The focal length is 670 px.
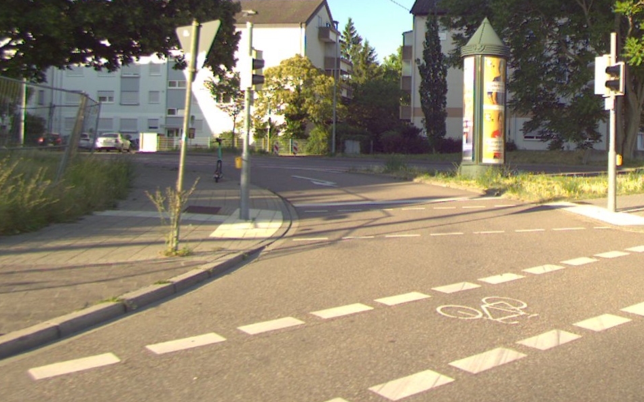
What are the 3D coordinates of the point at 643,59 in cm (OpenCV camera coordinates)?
(1706, -715, 3324)

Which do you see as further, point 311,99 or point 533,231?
point 311,99

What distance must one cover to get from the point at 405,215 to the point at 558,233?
3652 mm

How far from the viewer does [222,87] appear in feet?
166

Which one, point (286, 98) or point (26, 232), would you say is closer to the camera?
point (26, 232)

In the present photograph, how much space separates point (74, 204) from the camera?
11964 mm

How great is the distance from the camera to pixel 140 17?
22.5m

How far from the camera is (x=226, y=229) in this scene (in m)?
11.1

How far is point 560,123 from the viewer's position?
120 ft

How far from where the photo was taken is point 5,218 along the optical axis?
949 cm

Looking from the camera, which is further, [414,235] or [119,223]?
[119,223]

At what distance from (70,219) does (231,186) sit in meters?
7.71

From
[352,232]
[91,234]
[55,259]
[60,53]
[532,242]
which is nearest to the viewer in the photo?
[55,259]

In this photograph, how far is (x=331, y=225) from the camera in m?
11.8

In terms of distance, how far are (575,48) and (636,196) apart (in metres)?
31.8

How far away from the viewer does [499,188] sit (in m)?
17.2

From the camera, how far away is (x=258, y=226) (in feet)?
37.8

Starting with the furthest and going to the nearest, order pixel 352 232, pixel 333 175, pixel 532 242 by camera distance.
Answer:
pixel 333 175 → pixel 352 232 → pixel 532 242

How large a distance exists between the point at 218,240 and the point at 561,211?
271 inches

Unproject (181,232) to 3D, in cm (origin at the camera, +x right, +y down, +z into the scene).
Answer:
(-199, 42, 1036)

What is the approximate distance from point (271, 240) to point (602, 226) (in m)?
5.23

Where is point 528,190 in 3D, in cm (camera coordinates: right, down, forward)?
(516, -21, 1630)

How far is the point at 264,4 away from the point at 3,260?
67213 millimetres
